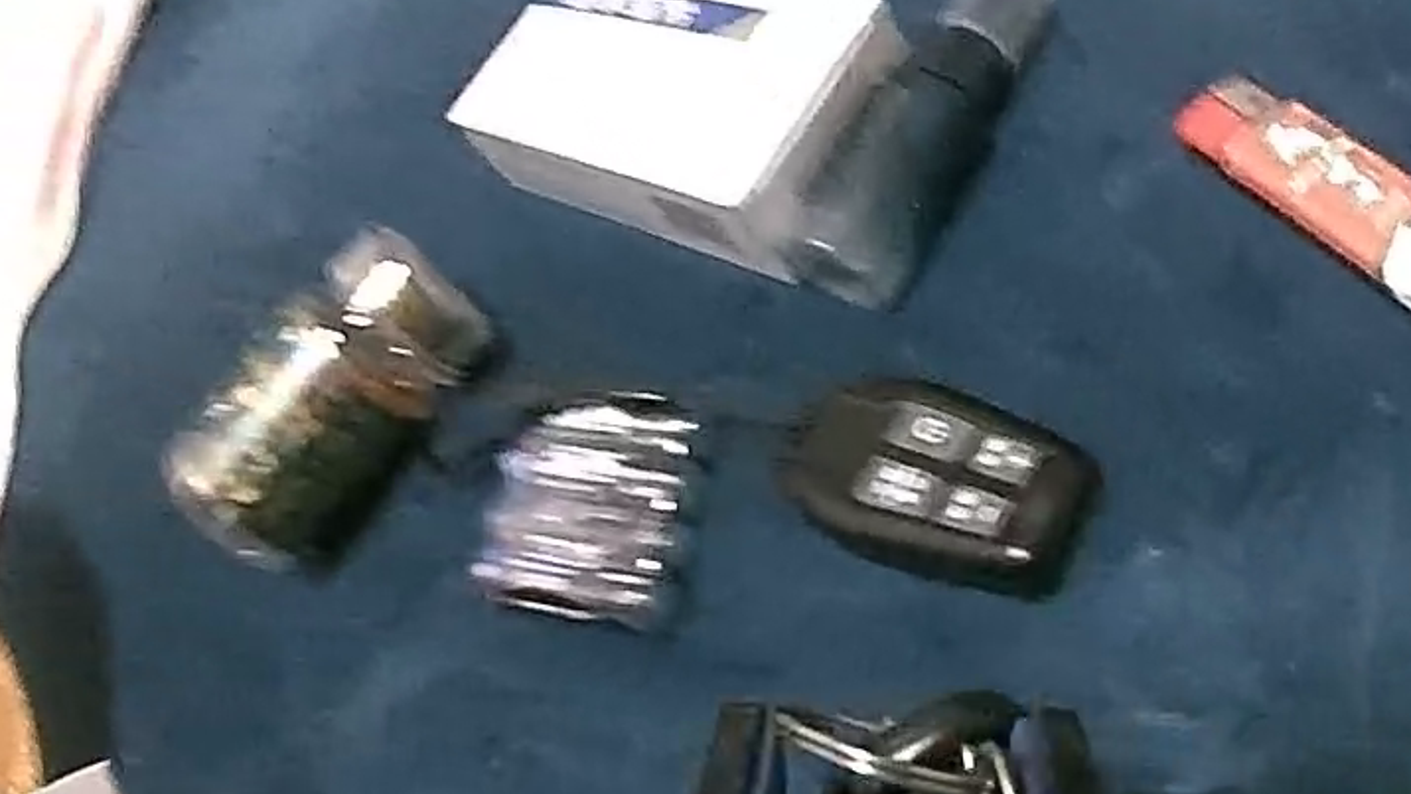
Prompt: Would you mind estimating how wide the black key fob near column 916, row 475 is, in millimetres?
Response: 35 mm.

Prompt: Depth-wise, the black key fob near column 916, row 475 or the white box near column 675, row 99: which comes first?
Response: The black key fob.

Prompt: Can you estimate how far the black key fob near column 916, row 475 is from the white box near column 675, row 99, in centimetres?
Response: 11.3 cm.

